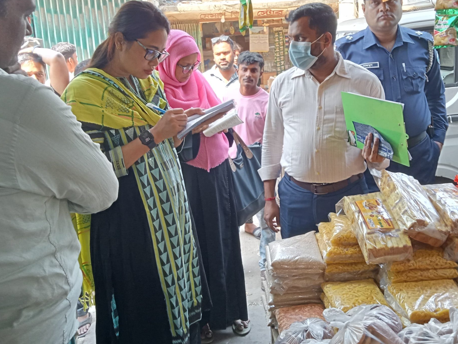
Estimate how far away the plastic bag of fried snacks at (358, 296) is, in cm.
132.2
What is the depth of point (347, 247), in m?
1.419
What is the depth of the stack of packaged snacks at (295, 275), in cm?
142.0
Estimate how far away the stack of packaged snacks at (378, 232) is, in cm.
130.5
